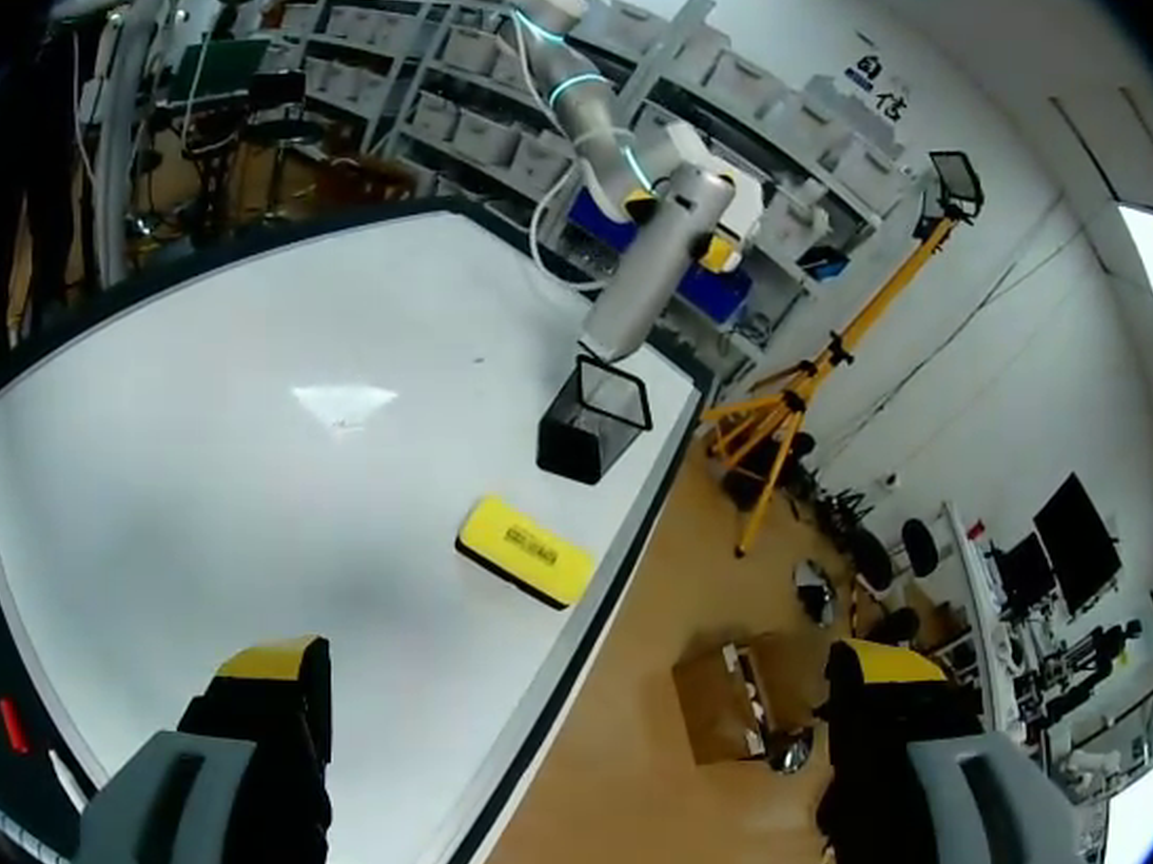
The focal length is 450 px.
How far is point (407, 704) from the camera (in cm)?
24.9
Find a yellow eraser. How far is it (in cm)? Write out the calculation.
Location: (553, 570)
Endpoints: (467, 519), (585, 590)
Size in pixels = sqrt((585 - 467)^2 + (590 - 519)^2) = 138 px
Actual size: about 11.1 cm
Depth = focal length * actual size / size in pixels = 450 * 11.1 / 138 = 36.2 cm
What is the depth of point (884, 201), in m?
1.26
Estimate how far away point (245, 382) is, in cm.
32.7
